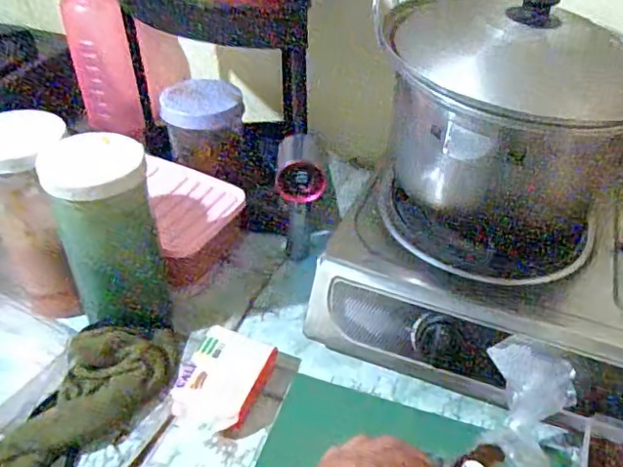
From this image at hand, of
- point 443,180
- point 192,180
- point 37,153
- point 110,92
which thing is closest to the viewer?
point 37,153

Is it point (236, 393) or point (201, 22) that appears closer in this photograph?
point (236, 393)

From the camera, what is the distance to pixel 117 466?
0.520 meters

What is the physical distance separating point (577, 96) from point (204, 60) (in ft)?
1.864

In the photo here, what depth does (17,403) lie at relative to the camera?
1.822 feet

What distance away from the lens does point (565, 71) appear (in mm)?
571

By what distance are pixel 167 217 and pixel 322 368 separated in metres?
0.253

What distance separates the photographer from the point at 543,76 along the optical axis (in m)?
0.574

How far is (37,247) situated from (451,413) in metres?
0.460

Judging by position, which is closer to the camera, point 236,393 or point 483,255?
point 236,393

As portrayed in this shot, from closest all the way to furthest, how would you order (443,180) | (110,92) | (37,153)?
(37,153) → (443,180) → (110,92)

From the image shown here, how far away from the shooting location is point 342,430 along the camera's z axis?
0.556 metres

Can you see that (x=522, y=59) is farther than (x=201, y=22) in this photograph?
No

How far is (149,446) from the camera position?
536 millimetres

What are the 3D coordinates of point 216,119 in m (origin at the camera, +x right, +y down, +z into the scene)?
(-0.126, -0.152, 0.769)

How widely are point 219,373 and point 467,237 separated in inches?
11.62

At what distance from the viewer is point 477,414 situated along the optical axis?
21.83 inches

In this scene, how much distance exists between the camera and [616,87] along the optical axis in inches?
22.01

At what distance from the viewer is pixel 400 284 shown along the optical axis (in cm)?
59.2

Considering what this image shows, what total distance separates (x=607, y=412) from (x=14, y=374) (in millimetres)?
599

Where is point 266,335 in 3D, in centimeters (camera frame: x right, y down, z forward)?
(-5.0, 11.5, 64.2)

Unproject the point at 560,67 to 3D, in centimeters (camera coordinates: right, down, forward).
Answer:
(25.7, -17.1, 56.9)

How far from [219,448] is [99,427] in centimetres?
11.4
